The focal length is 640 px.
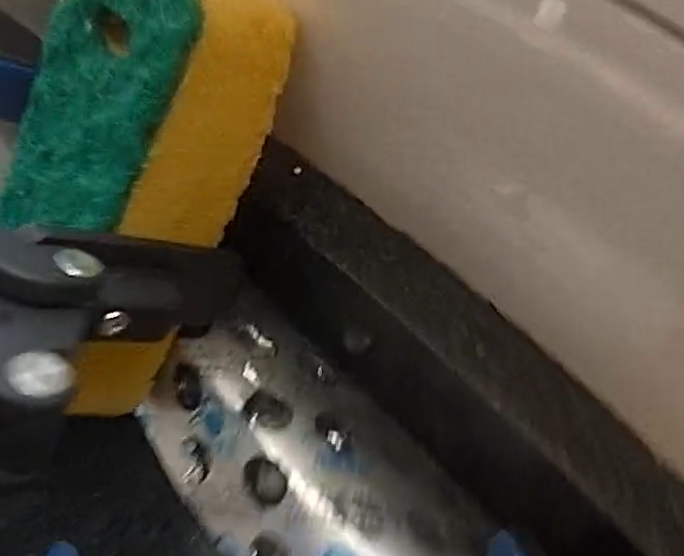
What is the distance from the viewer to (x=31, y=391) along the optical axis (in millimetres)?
80

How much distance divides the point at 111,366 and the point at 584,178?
11.2 cm

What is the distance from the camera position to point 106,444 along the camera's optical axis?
0.534ft

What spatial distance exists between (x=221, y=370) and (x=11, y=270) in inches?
3.09

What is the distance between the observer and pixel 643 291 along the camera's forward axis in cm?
12.4

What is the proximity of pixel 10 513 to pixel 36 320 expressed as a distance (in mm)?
96

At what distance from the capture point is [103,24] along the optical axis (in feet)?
0.452

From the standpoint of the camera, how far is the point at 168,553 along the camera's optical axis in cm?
14.7

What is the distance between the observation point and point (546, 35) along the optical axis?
11.3cm

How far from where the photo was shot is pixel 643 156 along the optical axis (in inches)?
4.31

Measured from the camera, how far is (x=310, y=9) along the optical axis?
0.162 m

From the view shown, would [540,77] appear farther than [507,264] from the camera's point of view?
No

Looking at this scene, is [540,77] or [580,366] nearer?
[540,77]

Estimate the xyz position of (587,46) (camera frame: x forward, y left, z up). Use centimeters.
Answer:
(10.6, -4.5, 4.4)

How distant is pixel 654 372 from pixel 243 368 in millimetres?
99

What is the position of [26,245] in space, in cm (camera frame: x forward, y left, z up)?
(8.8, 4.8, 0.6)

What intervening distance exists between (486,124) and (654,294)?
52mm

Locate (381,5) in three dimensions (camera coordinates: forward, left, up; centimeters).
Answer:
(14.2, -1.0, 6.5)

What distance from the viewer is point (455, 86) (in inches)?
5.48

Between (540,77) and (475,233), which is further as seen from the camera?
(475,233)

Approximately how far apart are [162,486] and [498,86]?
0.129 m
